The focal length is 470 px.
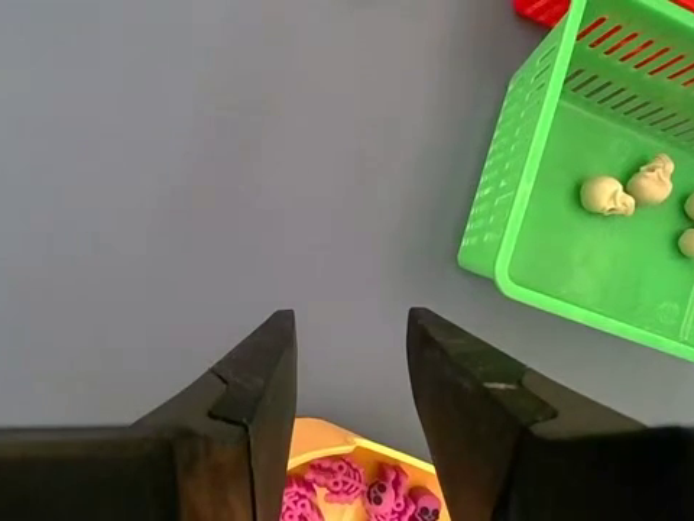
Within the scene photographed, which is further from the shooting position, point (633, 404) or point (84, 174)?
point (633, 404)

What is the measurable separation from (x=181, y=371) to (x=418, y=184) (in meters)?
0.125

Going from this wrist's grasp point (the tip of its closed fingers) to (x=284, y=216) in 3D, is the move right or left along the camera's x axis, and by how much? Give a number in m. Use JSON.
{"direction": "left", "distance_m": 0.026}

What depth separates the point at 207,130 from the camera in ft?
0.600

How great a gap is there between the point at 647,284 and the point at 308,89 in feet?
0.593

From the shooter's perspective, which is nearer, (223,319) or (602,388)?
(223,319)

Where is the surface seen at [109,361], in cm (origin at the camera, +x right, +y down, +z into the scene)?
(-9.2, 3.9, 17.3)

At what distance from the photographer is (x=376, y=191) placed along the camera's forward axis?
201mm

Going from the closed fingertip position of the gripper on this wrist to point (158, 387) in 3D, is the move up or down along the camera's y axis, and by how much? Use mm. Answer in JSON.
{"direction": "down", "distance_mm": 31}

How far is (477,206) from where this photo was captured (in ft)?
0.667

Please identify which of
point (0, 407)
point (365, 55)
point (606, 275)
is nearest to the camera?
point (0, 407)

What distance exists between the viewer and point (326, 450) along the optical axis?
145 mm

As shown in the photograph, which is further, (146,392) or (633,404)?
(633,404)

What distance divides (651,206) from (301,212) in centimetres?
16.6

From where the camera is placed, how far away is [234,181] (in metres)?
0.186

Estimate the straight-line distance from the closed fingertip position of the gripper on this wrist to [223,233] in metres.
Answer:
0.095

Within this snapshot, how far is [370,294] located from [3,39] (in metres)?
0.172

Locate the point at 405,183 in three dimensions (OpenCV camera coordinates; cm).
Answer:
(2.4, -3.3, 20.4)

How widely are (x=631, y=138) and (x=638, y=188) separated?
2.6 cm

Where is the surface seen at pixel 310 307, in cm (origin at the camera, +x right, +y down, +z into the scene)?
(-1.6, 1.9, 19.3)

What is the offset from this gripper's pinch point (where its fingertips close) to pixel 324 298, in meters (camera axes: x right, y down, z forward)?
(-0.010, -0.003, 0.085)

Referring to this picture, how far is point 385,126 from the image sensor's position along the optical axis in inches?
7.95

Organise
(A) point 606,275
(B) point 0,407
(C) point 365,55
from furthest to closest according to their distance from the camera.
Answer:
(A) point 606,275 → (C) point 365,55 → (B) point 0,407

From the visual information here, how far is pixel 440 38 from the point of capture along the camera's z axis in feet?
0.684

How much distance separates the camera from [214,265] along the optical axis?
18.3 cm

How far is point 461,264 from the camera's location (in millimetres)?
201

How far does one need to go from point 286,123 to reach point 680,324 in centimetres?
20.7
